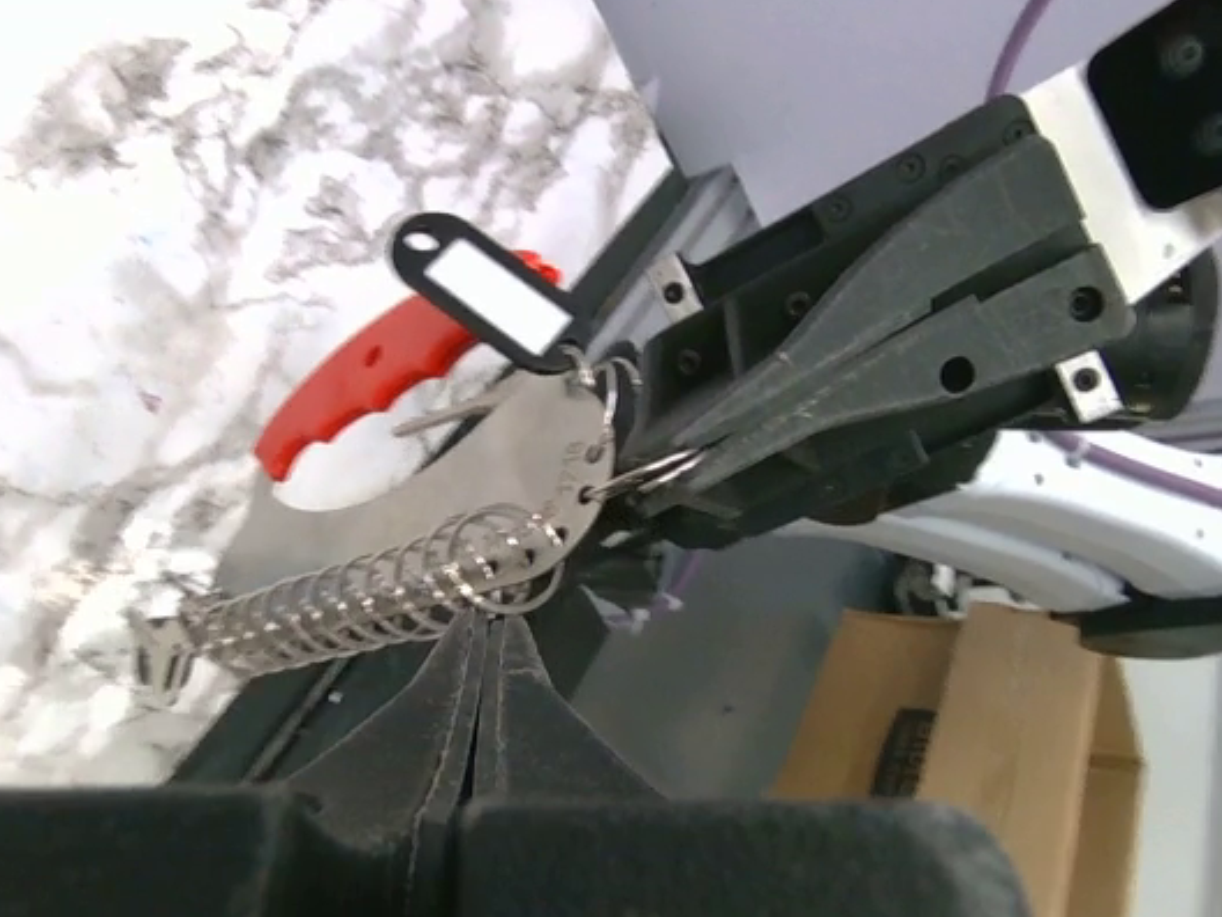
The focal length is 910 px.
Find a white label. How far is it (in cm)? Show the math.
Location: (464, 272)
Opposite edges: (441, 253), (556, 339)
Span in pixels = √((556 - 441)² + (339 - 253)²) = 144 px
True span ≈ 2.9 cm
Depth = focal length × true span / span in pixels = 910 × 2.9 / 144 = 18.3 cm
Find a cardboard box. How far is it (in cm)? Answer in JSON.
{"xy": [982, 716], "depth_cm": 58.8}
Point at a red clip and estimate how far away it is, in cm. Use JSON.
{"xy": [413, 346], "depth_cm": 21.9}
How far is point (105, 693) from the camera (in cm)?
33.4
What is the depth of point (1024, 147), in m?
0.20
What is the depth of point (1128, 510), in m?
0.39
